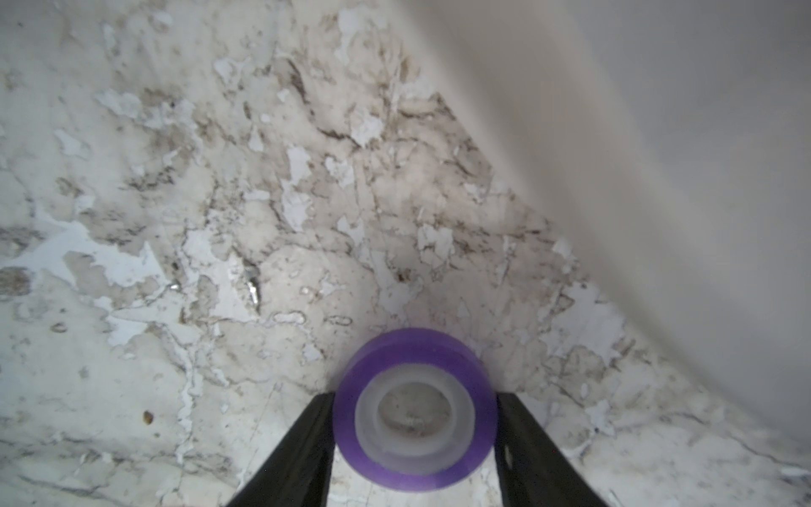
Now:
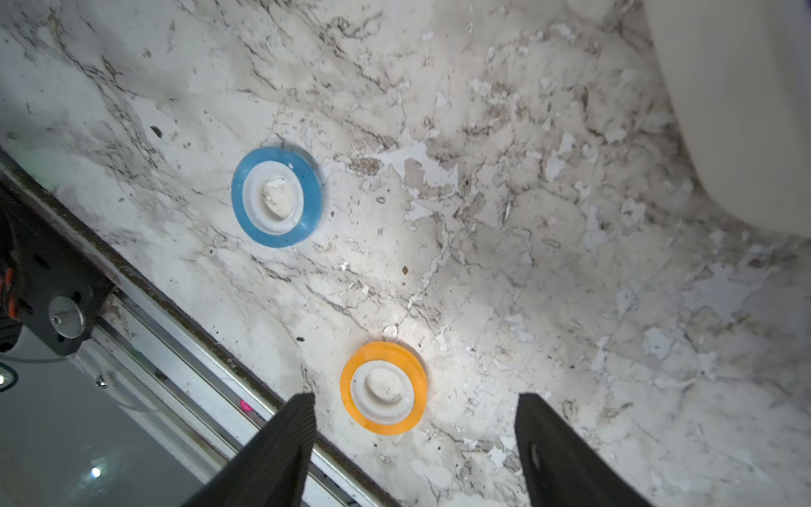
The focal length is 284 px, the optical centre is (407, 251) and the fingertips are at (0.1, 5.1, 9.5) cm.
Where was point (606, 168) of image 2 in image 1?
[373, 188]
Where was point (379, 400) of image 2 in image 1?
out of view
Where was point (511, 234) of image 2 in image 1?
[275, 324]
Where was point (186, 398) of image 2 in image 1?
out of view
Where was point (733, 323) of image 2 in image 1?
[618, 358]
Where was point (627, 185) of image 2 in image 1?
[412, 206]
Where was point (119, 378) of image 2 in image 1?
out of view
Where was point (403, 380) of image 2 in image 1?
out of view
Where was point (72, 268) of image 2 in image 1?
out of view
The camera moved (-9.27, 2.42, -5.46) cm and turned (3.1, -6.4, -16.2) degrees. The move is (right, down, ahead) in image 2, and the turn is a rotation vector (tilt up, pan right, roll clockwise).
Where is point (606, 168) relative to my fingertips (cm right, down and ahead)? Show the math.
In image 1: (373, 188)
Lens distortion: small
Without the rotation = (373, 188) rotated by (-3.1, 6.4, 16.2) degrees = (421, 202)
Parallax in x = 421 - 606 = -185 px
Pixels from centre = 421 - 407 = 14 px
Depth = (focal length * move right - pixels from centre * move ahead) / parallax = (284 * (-9.27) - 14 * (-5.46)) / (-185) = (-2632.68 - (-76.44)) / (-185) = -2556.24 / (-185) = 13.8 cm
Right of the camera: about 9.7 cm
Down from the camera: about -3.8 cm
From the fingertips = (right, down, depth) - fingertips = (9.7, -3.8, 13.8) - (0.1, 5.1, 9.5) = (9.6, -8.9, 4.3) cm
If I closed now, would that point be between the fingertips? no
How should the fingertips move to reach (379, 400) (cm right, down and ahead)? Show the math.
In image 1: out of view, so can't triangulate
Depth by eye: about 18.0 cm
Right of the camera: about -1.8 cm
Down from the camera: about 8.8 cm
From the fingertips = (right, down, depth) - fingertips = (-1.8, 8.8, 18.0) - (0.1, 5.1, 9.5) = (-1.9, 3.7, 8.5) cm
If I closed now, would that point be between the fingertips? no
